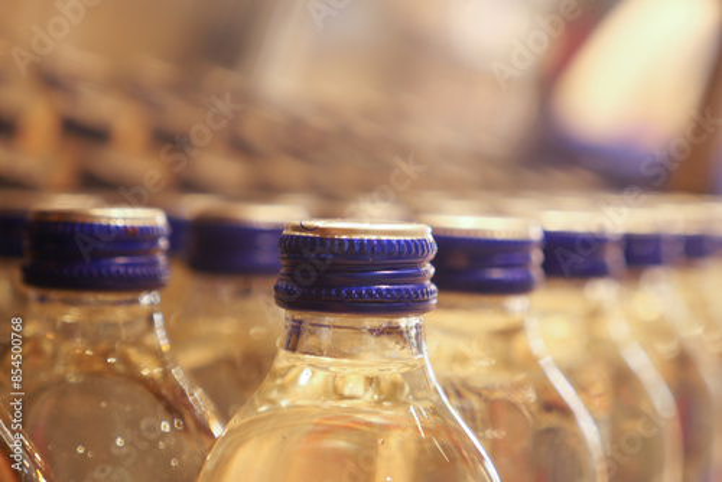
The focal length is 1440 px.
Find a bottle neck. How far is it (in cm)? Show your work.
Pixel: (354, 338)
Opposite edges: (283, 334), (423, 341)
Span in the image = √((423 - 283)² + (341 - 334)²) = 140 px
True span ≈ 2.7 cm
Depth = focal length · true span / span in the image = 1440 · 2.7 / 140 = 27.8 cm
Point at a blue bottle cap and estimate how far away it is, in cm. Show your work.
Pixel: (357, 267)
Opposite edges: (282, 264), (432, 270)
Span in the image = √((432 - 282)² + (270 - 264)²) = 150 px
True span ≈ 2.7 cm
Depth = focal length · true span / span in the image = 1440 · 2.7 / 150 = 25.9 cm
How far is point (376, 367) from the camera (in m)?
0.274
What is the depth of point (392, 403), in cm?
27.3
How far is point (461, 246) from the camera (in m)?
0.316
